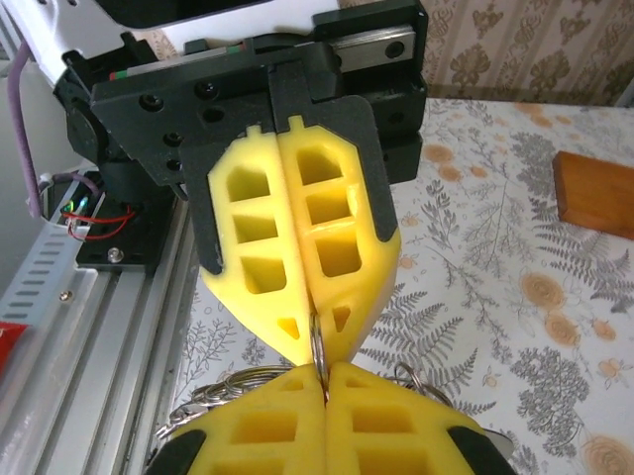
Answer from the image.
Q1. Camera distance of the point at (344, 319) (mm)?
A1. Approx. 96 mm

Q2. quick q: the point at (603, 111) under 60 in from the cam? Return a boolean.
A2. True

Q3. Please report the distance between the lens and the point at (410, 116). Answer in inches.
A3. Approx. 5.3 in

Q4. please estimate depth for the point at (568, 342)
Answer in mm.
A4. Approx. 327 mm

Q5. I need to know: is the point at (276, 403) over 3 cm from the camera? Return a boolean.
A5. True

